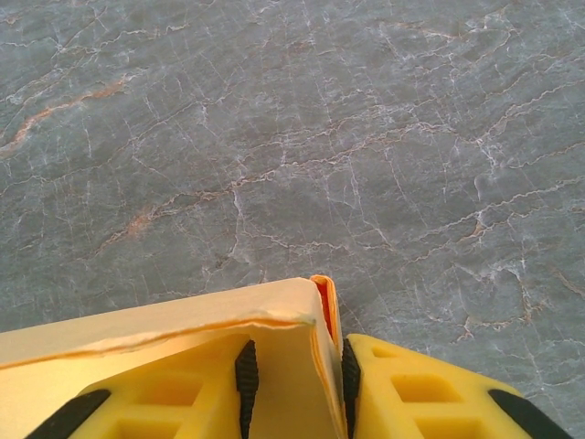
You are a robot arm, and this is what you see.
Question: Estimate depth: the surface at (321, 237). I need it in inches.
Answer: approx. 7.9 inches

Question: Say which is more distant from the camera: the surface at (404, 41) or the surface at (534, 273).
Answer: the surface at (404, 41)

Question: How far away does the surface at (558, 241) sit from the point where this was shot (inches)?
Answer: approx. 7.4 inches

